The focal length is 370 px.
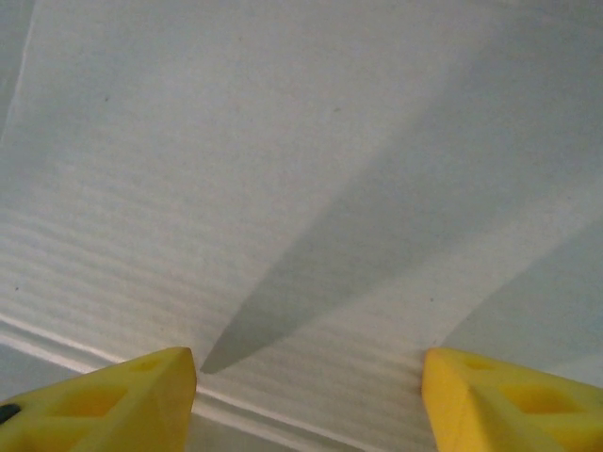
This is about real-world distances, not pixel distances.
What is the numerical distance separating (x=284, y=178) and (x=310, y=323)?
3.8cm

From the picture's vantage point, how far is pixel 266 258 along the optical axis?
0.313 ft

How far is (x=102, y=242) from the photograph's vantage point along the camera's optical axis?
99 mm

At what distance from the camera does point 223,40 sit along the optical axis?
9.3cm

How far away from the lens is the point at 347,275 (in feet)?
0.308

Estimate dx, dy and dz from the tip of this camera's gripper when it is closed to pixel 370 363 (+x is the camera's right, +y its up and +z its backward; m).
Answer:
(0.016, 0.000, -0.002)

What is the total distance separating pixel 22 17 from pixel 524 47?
12.9 cm

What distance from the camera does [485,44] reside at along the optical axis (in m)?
0.088

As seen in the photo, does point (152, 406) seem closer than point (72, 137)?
Yes

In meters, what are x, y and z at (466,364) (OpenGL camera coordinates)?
(0.036, -0.029, -0.079)

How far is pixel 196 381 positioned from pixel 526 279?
0.289 feet

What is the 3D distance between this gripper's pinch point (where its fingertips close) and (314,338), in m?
0.007

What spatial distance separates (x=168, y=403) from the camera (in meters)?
0.077

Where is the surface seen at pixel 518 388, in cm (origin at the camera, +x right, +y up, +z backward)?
(4.1, -3.0, -7.0)

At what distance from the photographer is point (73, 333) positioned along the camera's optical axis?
101mm

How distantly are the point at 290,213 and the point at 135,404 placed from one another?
0.174 ft

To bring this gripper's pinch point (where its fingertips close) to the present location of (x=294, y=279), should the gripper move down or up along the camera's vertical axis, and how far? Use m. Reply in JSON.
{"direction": "up", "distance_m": 0.022}

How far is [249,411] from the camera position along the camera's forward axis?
0.321 feet

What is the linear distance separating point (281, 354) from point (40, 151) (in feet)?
0.277

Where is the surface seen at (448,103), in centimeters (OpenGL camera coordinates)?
(3.6, 3.1, -9.0)

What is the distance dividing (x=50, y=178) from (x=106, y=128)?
21 millimetres

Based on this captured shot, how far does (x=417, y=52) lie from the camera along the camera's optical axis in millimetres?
90

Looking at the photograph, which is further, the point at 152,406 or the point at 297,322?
the point at 297,322

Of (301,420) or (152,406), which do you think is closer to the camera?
(152,406)

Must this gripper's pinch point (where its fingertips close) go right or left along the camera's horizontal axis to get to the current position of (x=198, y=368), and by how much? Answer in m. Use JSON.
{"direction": "left", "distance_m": 0.029}
